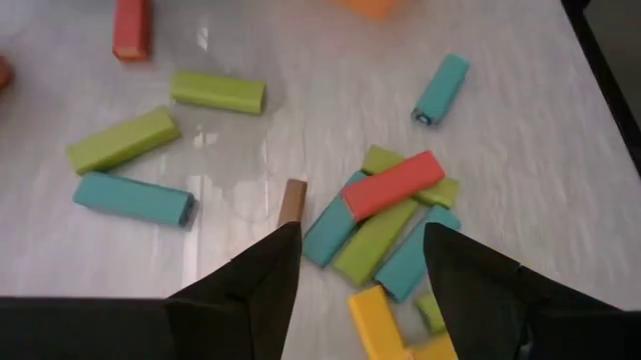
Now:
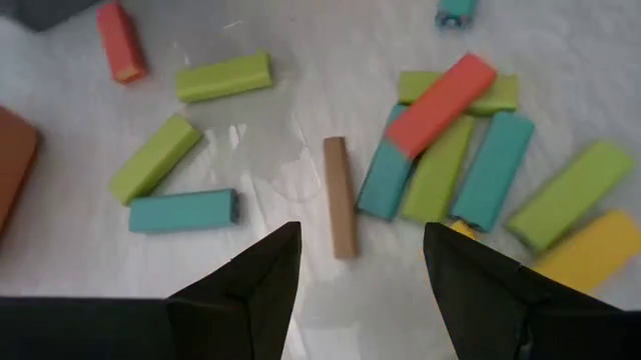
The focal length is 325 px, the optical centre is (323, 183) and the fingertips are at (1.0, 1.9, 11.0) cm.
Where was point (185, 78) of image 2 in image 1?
[183, 78]
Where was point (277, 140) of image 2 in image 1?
[246, 163]
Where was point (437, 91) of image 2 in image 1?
[395, 172]
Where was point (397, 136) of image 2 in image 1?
[351, 197]
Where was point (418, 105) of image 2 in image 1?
[376, 178]
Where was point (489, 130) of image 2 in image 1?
[425, 217]
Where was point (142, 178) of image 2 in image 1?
[106, 154]
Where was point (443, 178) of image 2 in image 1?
[377, 245]
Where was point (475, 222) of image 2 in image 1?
[392, 291]
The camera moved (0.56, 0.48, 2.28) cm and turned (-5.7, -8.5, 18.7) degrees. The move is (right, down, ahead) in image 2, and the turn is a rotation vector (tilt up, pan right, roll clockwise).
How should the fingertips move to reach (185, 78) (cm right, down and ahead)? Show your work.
Match in image 1: (183, 78)
Lens distortion: small
Corrected for the turn = (183, 78) rotated by (5.7, 8.5, -18.7) degrees = (203, 91)
Shift in x = 203 - 185 = 18 px
Pixels from centre = 203 - 323 = -120 px
Depth = (focal length × move right - pixels from centre × move ahead) / shift = (325 × 0.56 - (-120) × 2.28) / 18 = (182 - (-273.6)) / 18 = 455.6 / 18 = 25.3 cm
Right of the camera = (x - centre x) × depth / focal length = (185 - 323) × 25.3 / 325 = -10.7 cm
Down from the camera = (y - centre y) × depth / focal length = (78 - 183) × 25.3 / 325 = -8.2 cm
From the fingertips = (right, down, depth) - fingertips = (-10.7, -8.2, 25.3) - (1.0, 1.9, 11.0) = (-11.7, -10.1, 14.3) cm
Would the fingertips close on that exact spot? no
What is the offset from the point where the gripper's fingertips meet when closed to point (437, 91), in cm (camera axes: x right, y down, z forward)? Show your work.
Match in image 1: (395, 172)
Lens distortion: small
Corrected for the turn = (395, 172) rotated by (5.7, 8.5, -18.7) degrees = (435, 107)
Shift in y = 107 - 91 = 16 px
Pixels from centre = 107 - 183 = -76 px
Depth = (focal length × move down - pixels from centre × move ahead) / shift = (325 × 0.48 - (-76) × 2.28) / 16 = (156 - (-173.28)) / 16 = 329.28 / 16 = 20.6 cm
Right of the camera = (x - centre x) × depth / focal length = (437 - 323) × 20.6 / 325 = 7.2 cm
Down from the camera = (y - centre y) × depth / focal length = (91 - 183) × 20.6 / 325 = -5.8 cm
From the fingertips = (right, down, depth) - fingertips = (7.2, -5.8, 20.6) - (1.0, 1.9, 11.0) = (6.2, -7.7, 9.6) cm
Would the fingertips close on that exact spot? no
